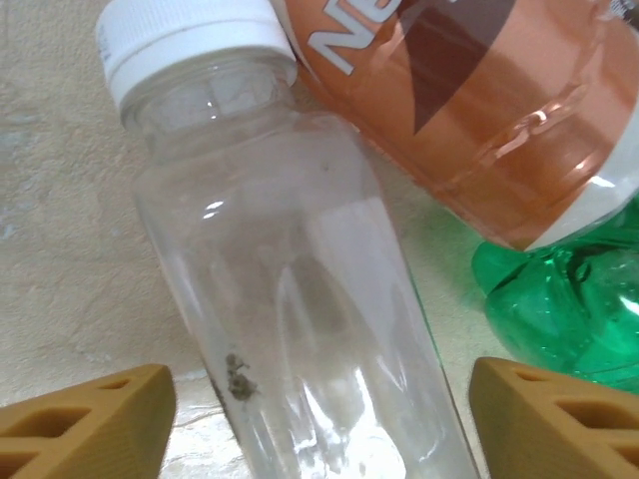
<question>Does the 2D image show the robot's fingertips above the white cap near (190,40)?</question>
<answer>No.</answer>
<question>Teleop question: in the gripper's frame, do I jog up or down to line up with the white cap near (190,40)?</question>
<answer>Up.</answer>
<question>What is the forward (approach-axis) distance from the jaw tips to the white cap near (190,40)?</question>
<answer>Around 0.010 m.</answer>
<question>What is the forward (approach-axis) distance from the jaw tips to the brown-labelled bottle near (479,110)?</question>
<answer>Around 0.015 m.</answer>
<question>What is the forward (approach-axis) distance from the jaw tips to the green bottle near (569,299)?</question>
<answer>Around 0.013 m.</answer>
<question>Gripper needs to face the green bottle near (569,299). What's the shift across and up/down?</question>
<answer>Right: 0.064 m, up: 0.014 m.</answer>
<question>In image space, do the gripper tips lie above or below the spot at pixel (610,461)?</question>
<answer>Above.</answer>
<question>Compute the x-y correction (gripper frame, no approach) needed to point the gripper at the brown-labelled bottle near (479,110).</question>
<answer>Right: 0.033 m, up: 0.060 m.</answer>
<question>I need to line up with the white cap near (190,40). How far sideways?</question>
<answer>Left: 0.024 m.</answer>
